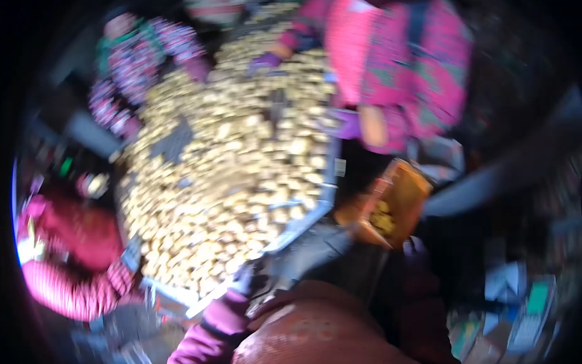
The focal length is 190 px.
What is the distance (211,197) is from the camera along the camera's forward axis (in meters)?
0.543

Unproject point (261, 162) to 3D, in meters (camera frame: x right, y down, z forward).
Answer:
(-0.083, -0.055, 0.544)

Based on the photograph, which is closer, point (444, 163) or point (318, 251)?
point (444, 163)

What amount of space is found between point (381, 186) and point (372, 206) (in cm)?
8.2

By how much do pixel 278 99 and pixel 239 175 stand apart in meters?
0.307

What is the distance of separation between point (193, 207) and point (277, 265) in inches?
30.88

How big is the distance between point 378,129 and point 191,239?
0.613m

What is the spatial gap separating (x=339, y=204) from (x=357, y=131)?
781 millimetres

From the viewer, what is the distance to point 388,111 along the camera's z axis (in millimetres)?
386

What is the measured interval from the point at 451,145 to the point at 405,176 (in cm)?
35.0

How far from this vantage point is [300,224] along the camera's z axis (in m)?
0.464

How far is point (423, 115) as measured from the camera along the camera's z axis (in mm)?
352

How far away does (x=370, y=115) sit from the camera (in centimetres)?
40.3

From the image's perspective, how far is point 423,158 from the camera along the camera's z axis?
30.89 inches

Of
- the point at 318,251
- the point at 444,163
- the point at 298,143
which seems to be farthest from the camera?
the point at 318,251

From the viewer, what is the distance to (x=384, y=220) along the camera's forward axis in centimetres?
91.0

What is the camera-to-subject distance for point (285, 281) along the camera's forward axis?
112.3 centimetres

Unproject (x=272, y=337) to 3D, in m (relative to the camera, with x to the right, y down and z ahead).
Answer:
(-0.031, 0.219, 0.205)

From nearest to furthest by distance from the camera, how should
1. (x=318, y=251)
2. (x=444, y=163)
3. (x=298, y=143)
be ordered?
(x=298, y=143) < (x=444, y=163) < (x=318, y=251)

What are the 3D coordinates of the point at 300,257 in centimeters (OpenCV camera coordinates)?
(5.4, 47.5, 114.3)

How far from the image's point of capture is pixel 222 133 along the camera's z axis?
1.894 feet
